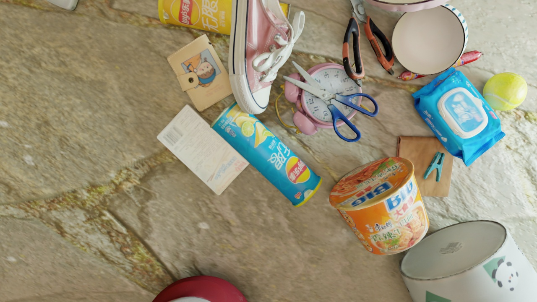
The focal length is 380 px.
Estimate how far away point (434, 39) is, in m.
0.61
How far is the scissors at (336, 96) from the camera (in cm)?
63.8
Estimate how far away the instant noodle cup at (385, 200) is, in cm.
65.9
